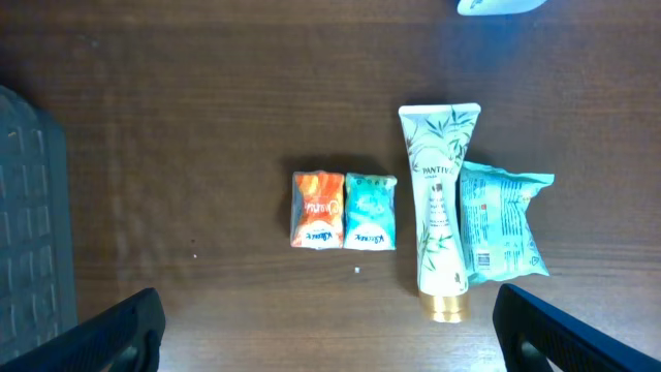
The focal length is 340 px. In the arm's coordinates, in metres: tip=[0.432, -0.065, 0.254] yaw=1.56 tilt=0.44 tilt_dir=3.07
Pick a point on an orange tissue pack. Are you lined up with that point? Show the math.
Orange tissue pack: pixel (317, 199)
Going straight down, the gripper lands at: (324, 216)
Offset right in the picture ≈ -0.007 m
Offset up in the picture ≈ 0.017 m
Picture right, in the arm's axes = (cos(yaw), sin(yaw)) = (cos(1.56), sin(1.56)) = (0.011, 1.000)
Picture up, in the arm's axes = (-sin(yaw), cos(yaw)) = (-1.000, 0.011)
Move = offset right × picture right + offset up × picture up = -0.007 × (0.011, 1.000) + 0.017 × (-1.000, 0.011) = (-0.017, -0.007) m
Goal = tip + move = (0.432, -0.065) + (-0.017, -0.007) = (0.415, -0.072) m
Distance to move = √((-0.017)² + (-0.007)²) = 0.018 m
Lined up (within 0.02 m)? 0.018 < 0.02, so yes
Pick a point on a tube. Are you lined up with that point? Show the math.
Tube: pixel (437, 125)
Going straight down, the gripper lands at: (324, 216)
Offset right in the picture ≈ 0.106 m
Offset up in the picture ≈ 0.089 m
Picture right, in the arm's axes = (cos(yaw), sin(yaw)) = (cos(1.56), sin(1.56)) = (0.011, 1.000)
Picture up, in the arm's axes = (-sin(yaw), cos(yaw)) = (-1.000, 0.011)
Move = offset right × picture right + offset up × picture up = 0.106 × (0.011, 1.000) + 0.089 × (-1.000, 0.011) = (-0.088, 0.107) m
Goal = tip + move = (0.432, -0.065) + (-0.088, 0.107) = (0.344, 0.042) m
Distance to move = √((-0.088)² + 0.107²) = 0.139 m
Lined up (within 0.02 m)? 0.139 ≥ 0.02, so no
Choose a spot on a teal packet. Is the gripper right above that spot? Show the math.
Teal packet: pixel (370, 189)
Going straight down, the gripper lands at: (324, 216)
Offset right in the picture ≈ 0.044 m
Offset up in the picture ≈ 0.027 m
Picture right, in the arm's axes = (cos(yaw), sin(yaw)) = (cos(1.56), sin(1.56)) = (0.011, 1.000)
Picture up, in the arm's axes = (-sin(yaw), cos(yaw)) = (-1.000, 0.011)
Move = offset right × picture right + offset up × picture up = 0.044 × (0.011, 1.000) + 0.027 × (-1.000, 0.011) = (-0.027, 0.044) m
Goal = tip + move = (0.432, -0.065) + (-0.027, 0.044) = (0.405, -0.021) m
Distance to move = √((-0.027)² + 0.044²) = 0.052 m
Lined up (within 0.02 m)? 0.052 ≥ 0.02, so no
